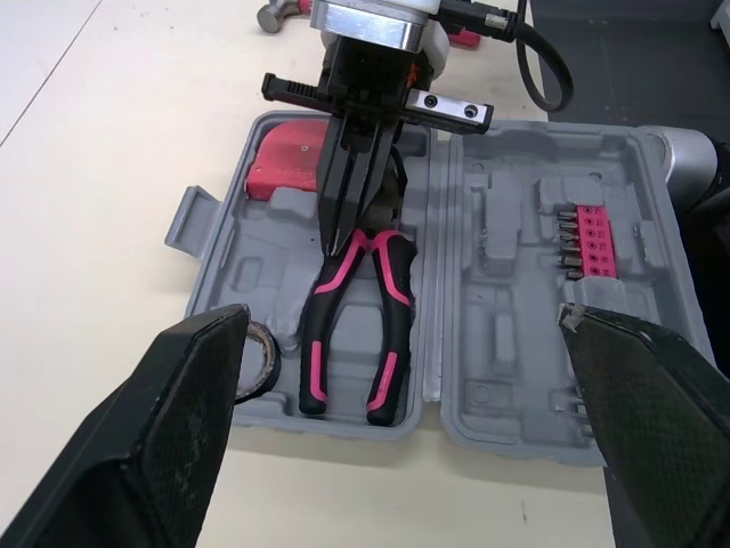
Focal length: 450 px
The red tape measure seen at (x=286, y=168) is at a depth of 27cm.
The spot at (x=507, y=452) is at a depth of 18cm.
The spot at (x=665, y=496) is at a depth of 7cm.
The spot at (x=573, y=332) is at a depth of 10cm.
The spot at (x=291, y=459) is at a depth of 22cm.
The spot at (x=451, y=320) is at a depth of 21cm.
